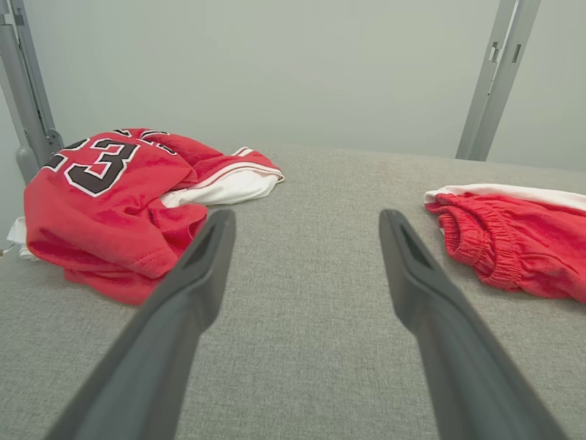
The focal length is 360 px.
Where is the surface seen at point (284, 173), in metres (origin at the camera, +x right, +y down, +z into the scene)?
(-0.010, -0.057, 0.435)

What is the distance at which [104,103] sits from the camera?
82.0cm

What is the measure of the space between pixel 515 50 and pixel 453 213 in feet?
1.96

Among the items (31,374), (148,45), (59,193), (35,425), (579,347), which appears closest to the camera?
(35,425)

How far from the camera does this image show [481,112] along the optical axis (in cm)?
77.3

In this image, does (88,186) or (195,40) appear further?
(195,40)

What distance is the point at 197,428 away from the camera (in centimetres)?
20.3

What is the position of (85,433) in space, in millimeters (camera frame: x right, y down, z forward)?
(-30, 31, 53)

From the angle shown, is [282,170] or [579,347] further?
[282,170]

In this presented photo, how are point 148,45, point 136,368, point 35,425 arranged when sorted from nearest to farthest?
point 136,368
point 35,425
point 148,45

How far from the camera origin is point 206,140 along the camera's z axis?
0.85m

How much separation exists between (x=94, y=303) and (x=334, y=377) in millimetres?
178

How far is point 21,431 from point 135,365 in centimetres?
20.6

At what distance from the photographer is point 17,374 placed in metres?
0.22

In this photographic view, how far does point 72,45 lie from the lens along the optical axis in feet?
2.47

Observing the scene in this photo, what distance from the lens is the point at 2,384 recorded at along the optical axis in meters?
0.22

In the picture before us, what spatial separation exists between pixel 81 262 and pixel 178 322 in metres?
0.23

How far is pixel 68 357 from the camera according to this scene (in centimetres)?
23.1

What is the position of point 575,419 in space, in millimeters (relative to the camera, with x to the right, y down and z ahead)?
(168, 119, 211)

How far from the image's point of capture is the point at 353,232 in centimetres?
33.8

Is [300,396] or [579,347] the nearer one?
[300,396]

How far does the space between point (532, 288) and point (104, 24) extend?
86.9 centimetres

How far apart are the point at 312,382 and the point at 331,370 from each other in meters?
0.01
